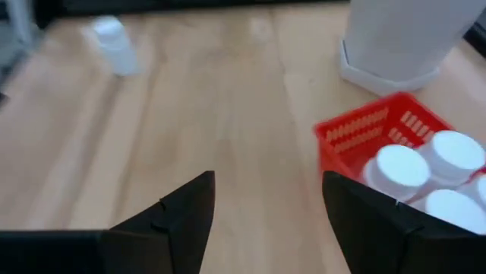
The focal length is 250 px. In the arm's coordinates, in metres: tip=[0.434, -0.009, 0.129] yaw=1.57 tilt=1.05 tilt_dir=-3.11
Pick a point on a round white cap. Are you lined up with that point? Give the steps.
Round white cap: pixel (397, 174)
Going straight down, the gripper lands at: (264, 256)
Gap right in the image ≈ 0.095 m
Gap up in the image ≈ 0.035 m
Image right, in the arm's axes = (cos(yaw), sin(yaw)) = (cos(1.57), sin(1.57)) = (0.001, 1.000)
Image up, in the arm's axes = (-sin(yaw), cos(yaw)) = (-1.000, 0.001)
Move = gap right × image right + gap up × image up = 0.095 × (0.001, 1.000) + 0.035 × (-1.000, 0.001) = (-0.035, 0.095) m
Goal = tip + move = (0.434, -0.009) + (-0.035, 0.095) = (0.399, 0.086) m
Length of the move = √((-0.035)² + 0.095²) = 0.101 m
Lined up (within 0.02 m)? 0.101 ≥ 0.02, so no
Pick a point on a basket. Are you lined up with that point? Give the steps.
Basket: pixel (393, 121)
Going straight down, the gripper lands at: (264, 256)
Gap right in the image ≈ 0.142 m
Gap up in the image ≈ 0.122 m
Image right, in the arm's axes = (cos(yaw), sin(yaw)) = (cos(1.57), sin(1.57)) = (0.001, 1.000)
Image up, in the arm's axes = (-sin(yaw), cos(yaw)) = (-1.000, 0.001)
Move = gap right × image right + gap up × image up = 0.142 × (0.001, 1.000) + 0.122 × (-1.000, 0.001) = (-0.122, 0.142) m
Goal = tip + move = (0.434, -0.009) + (-0.122, 0.142) = (0.312, 0.133) m
Length of the move = √((-0.122)² + 0.142²) = 0.187 m
Lined up (within 0.02 m)? 0.187 ≥ 0.02, so no
